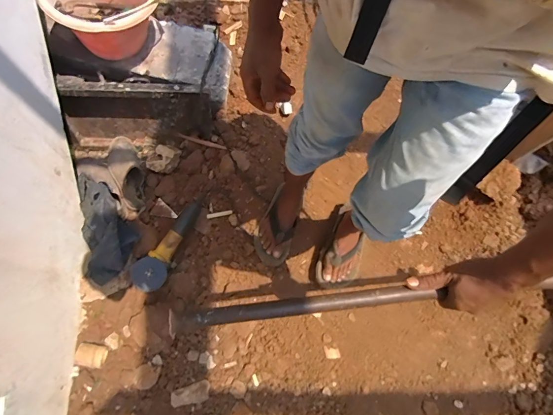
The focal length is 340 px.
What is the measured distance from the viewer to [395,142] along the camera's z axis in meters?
0.57

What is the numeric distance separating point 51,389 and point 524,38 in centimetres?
115.6

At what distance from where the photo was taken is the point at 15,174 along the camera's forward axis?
68.1 cm

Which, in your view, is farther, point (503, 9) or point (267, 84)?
point (267, 84)

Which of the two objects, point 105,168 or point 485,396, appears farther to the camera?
point 105,168

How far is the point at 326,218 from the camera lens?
45.05 inches

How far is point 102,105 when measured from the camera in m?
1.12

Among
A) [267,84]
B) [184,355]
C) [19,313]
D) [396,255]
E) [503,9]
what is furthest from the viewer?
[396,255]

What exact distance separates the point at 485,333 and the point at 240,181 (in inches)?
35.46

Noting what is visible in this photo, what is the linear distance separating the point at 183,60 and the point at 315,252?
74.0 centimetres

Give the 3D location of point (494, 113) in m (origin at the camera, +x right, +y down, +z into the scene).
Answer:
(0.288, -0.125, 0.471)

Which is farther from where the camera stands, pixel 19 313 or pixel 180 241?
pixel 180 241

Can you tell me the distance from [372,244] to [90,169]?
999mm

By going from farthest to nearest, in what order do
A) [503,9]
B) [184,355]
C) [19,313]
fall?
[184,355]
[19,313]
[503,9]

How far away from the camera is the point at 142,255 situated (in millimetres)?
1059

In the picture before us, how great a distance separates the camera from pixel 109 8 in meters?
1.01

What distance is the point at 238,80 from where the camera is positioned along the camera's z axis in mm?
1211

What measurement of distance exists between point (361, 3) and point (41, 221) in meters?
0.81

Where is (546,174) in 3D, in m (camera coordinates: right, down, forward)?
(0.900, -0.111, 1.197)

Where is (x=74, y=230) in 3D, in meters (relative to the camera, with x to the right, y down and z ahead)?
(-0.605, 0.068, 0.975)

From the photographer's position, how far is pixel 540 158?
1198 millimetres

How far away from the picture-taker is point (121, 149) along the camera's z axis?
1.17 metres

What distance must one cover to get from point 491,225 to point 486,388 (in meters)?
0.49
